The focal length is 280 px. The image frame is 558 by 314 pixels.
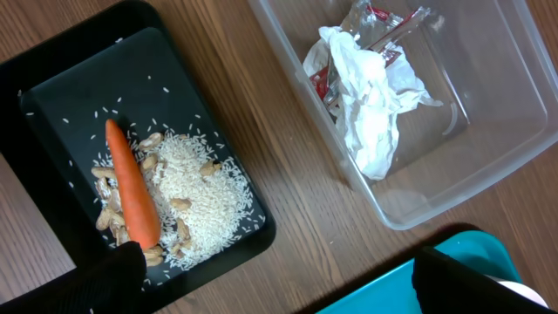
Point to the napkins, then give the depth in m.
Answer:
(370, 97), 0.250 m

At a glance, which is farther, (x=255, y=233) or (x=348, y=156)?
(x=255, y=233)

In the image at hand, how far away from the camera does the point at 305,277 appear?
0.326 meters

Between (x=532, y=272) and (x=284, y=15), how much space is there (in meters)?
0.428

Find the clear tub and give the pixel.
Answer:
(488, 123)

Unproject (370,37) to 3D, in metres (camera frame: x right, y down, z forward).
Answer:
(0.094, -0.127, 0.297)

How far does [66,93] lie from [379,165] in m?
0.338

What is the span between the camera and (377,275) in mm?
332

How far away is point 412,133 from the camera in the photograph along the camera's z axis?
0.324 metres

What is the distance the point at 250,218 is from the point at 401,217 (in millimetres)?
156

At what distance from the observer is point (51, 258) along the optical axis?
0.989 feet

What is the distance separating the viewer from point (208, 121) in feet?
0.998

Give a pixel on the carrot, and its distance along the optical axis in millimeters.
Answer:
(133, 196), 281 millimeters

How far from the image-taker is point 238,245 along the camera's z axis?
31.4 centimetres

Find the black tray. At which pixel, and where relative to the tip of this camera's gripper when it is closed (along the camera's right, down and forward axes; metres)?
[71, 97], offset (-0.218, -0.097, 0.197)

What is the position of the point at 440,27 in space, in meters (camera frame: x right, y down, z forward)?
(0.176, -0.144, 0.309)

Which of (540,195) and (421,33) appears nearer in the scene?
(421,33)

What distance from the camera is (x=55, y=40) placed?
25.5 centimetres

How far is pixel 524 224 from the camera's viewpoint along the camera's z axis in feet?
1.123

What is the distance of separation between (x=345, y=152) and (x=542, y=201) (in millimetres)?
297

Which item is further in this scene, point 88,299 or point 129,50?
point 129,50
